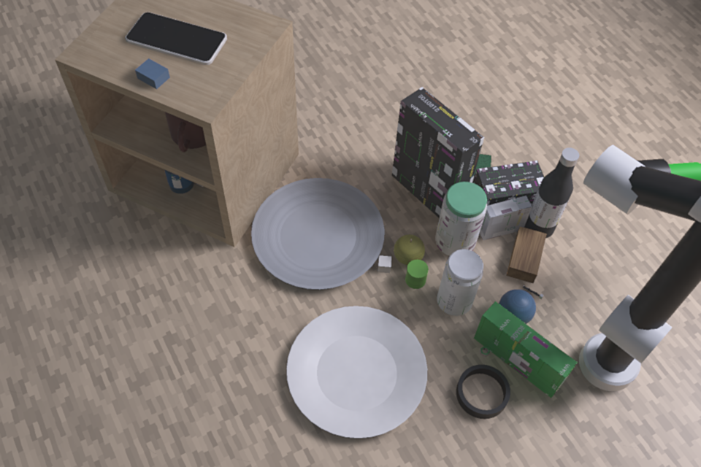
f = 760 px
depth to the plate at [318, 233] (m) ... 1.5
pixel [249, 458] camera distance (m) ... 1.3
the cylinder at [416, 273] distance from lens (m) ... 1.4
